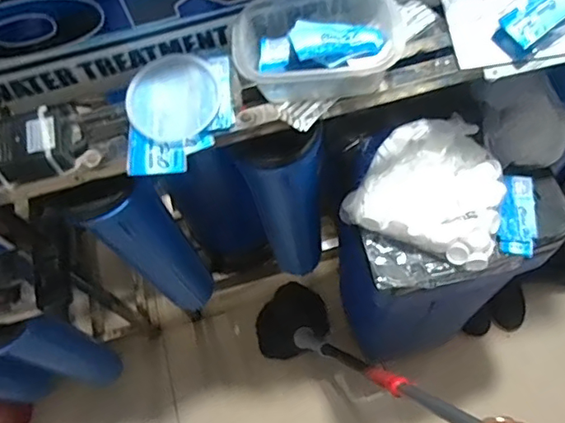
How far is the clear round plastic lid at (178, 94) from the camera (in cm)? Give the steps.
Edge pixels: (125, 99), (220, 99)
Actual span ≈ 11.0 cm
Span in pixels = 220 - 125 = 95 px
Focal length ≈ 540 px
Depth = focal length · actual span / span in pixels = 540 · 11.0 / 95 = 62.5 cm
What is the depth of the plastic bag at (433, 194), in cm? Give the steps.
Edge pixels: (347, 196), (494, 252)
Actual span ≈ 23.3 cm
Span in pixels = √((494 - 347)² + (252 - 196)²) = 157 px
Depth = focal length · actual span / span in pixels = 540 · 23.3 / 157 = 80.1 cm
